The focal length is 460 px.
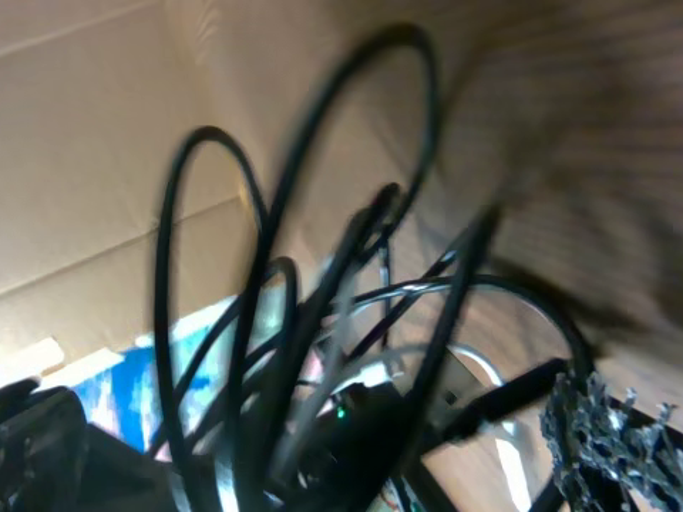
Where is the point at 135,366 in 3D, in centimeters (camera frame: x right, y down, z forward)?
(-46.7, 25.0, 101.1)

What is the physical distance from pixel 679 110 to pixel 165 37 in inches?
34.64

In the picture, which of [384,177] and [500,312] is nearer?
[500,312]

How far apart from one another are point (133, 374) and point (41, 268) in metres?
0.320

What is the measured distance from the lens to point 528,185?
11.7 centimetres

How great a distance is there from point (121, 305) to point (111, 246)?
0.429ft

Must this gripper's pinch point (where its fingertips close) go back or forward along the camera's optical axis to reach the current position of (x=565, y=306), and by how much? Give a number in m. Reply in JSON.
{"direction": "forward", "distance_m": 0.029}

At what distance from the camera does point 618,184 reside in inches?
3.65

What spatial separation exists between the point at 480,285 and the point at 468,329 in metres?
0.036

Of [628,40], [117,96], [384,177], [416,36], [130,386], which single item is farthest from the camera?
[130,386]

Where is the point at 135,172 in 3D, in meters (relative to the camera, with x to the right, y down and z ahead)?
(-0.392, -0.159, 0.850)

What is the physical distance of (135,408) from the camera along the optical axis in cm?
103.7

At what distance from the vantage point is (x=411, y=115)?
15.7 cm

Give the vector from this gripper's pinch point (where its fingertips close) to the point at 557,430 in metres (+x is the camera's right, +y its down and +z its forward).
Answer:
(0.051, 0.000, 0.000)

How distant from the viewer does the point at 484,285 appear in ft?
0.502

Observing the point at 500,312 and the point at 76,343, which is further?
the point at 76,343

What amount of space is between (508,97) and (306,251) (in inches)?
15.69

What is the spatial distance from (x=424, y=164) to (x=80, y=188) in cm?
83.8

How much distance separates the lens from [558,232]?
0.114m

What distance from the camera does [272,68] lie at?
0.311 metres

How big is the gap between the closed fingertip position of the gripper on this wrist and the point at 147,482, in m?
0.074

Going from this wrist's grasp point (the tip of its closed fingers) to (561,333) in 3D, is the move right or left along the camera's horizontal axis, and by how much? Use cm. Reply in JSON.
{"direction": "right", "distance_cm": 6.6}

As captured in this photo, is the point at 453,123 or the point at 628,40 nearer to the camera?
the point at 628,40

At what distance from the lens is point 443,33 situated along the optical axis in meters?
0.123

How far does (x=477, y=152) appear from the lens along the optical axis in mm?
132

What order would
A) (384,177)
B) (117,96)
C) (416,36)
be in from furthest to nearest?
(117,96) → (384,177) → (416,36)

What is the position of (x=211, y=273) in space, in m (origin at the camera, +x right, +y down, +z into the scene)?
(-0.288, 0.039, 1.001)
